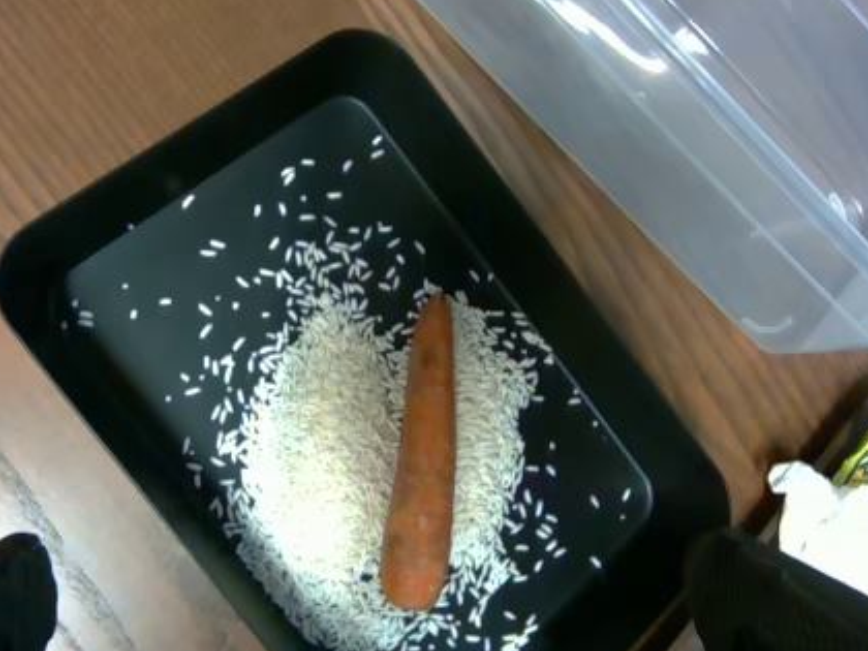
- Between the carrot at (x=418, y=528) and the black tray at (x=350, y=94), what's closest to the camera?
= carrot
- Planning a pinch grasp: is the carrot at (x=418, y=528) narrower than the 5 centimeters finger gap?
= yes
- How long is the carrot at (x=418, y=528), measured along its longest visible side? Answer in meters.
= 0.125
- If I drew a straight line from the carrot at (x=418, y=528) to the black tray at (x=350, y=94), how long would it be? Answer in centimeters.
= 19.1
